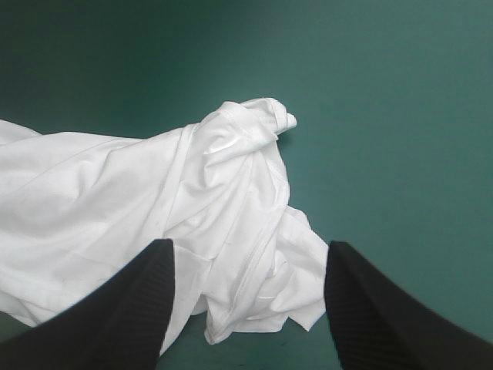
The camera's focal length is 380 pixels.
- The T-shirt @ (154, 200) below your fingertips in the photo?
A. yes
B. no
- B.
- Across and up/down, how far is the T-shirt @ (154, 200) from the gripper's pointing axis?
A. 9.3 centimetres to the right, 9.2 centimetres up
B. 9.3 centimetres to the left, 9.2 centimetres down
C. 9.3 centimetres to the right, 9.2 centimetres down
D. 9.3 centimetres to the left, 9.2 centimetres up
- B.
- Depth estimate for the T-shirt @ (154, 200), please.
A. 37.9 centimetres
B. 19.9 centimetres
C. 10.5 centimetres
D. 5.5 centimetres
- A.
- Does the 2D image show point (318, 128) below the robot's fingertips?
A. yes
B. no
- B.
